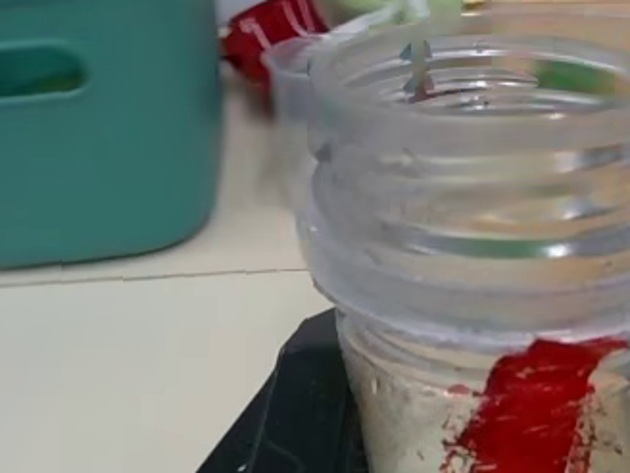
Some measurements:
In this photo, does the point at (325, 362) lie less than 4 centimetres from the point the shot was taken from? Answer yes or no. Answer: No
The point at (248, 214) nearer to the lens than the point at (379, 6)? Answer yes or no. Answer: Yes
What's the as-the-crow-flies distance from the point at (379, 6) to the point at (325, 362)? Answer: 55.0 centimetres
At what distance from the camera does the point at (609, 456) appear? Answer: 6.2 centimetres
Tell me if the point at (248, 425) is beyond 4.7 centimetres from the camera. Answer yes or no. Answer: Yes
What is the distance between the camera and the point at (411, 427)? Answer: 6.6 centimetres
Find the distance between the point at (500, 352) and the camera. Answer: 5.9 centimetres
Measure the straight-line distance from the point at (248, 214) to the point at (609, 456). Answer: 40.3 centimetres
